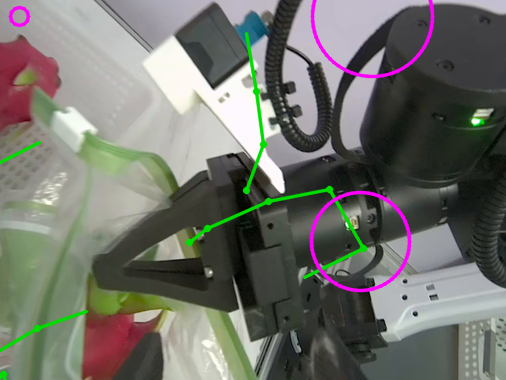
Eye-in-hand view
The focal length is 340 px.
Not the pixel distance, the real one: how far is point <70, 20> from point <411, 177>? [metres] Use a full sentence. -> A straight line from point <70, 20> to point <411, 177> would be 0.472 m long.
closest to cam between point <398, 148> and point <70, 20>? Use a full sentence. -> Weighing point <398, 148> against point <70, 20> for camera distance, the nearer is point <398, 148>.
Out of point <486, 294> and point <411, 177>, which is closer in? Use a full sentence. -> The nearer to the camera, of point <486, 294> and point <411, 177>, is point <411, 177>.
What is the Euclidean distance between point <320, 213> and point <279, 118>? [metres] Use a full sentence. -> The Euclidean distance from point <320, 213> to point <279, 118> measures 0.053 m.
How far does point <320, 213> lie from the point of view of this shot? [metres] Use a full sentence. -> The camera's distance to point <320, 213> comes out to 0.182 m.
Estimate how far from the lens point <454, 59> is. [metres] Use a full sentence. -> From where the picture was taken, point <454, 59> is about 0.133 m away.
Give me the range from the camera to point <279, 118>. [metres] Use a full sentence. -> Point <279, 118> appears at a camera distance of 0.186 m.
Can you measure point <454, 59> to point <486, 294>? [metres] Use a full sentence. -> The distance separating point <454, 59> and point <486, 294> is roughly 0.338 m.
